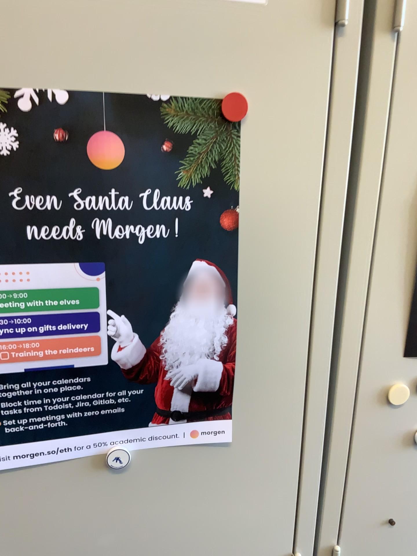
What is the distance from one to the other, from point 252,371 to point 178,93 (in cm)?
35

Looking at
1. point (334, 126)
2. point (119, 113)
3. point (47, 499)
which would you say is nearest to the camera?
point (119, 113)

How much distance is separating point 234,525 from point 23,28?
66 cm

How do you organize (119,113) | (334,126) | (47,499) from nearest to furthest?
1. (119,113)
2. (334,126)
3. (47,499)

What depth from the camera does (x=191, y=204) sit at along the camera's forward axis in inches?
20.6

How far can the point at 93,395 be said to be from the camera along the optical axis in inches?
21.5

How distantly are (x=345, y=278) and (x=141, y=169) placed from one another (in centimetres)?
29

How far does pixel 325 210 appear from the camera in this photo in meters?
0.57

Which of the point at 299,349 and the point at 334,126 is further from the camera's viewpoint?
the point at 299,349

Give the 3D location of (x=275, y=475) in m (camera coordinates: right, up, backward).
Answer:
(0.10, -0.29, -0.65)

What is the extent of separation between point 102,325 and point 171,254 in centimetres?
11

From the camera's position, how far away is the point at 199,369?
57 cm

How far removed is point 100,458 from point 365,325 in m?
0.38

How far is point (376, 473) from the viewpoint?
69cm

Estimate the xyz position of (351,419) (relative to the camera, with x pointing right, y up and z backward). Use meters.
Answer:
(0.20, -0.21, -0.66)

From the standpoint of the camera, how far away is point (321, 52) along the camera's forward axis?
1.70 feet

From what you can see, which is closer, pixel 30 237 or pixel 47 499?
pixel 30 237

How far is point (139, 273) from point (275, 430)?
0.29m

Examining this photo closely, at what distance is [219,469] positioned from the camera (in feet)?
2.05

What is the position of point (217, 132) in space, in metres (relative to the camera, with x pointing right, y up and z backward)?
(0.01, 0.15, -0.52)

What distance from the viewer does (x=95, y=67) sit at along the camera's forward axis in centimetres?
47

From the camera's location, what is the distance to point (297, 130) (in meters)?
0.54

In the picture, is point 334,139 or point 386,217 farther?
point 386,217
